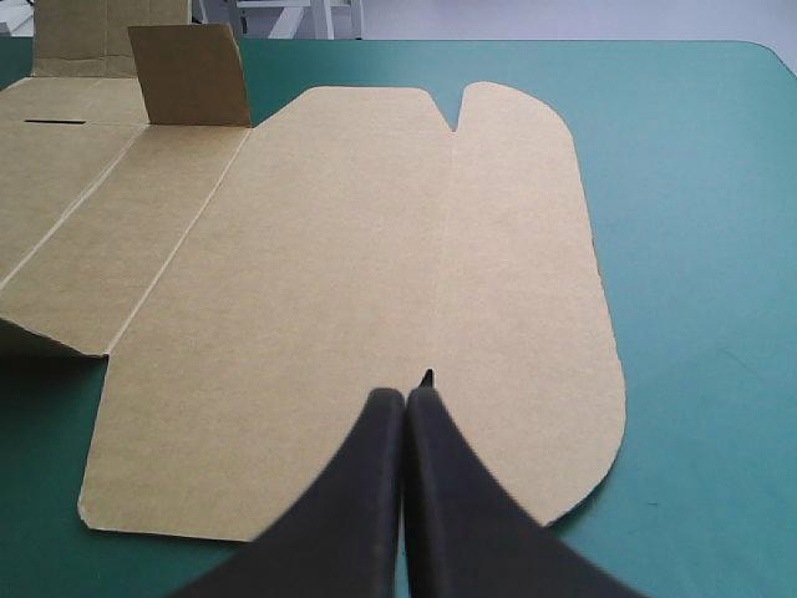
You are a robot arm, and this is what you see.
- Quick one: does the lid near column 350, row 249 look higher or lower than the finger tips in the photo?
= higher
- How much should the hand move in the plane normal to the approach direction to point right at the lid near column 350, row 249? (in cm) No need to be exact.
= 3 to the left and 6 down
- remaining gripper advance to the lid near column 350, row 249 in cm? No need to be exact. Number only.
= 28
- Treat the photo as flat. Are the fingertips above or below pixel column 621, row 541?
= above
